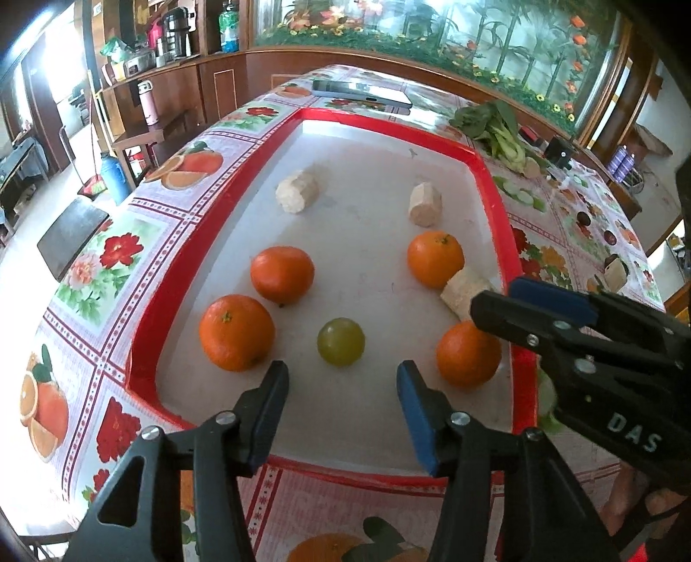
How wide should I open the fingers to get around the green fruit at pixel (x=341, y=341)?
22 mm
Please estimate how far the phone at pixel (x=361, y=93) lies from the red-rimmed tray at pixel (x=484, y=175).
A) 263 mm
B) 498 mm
A
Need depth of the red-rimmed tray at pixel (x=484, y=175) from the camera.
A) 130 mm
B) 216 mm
B
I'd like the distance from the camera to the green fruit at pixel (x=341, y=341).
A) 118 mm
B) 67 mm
A
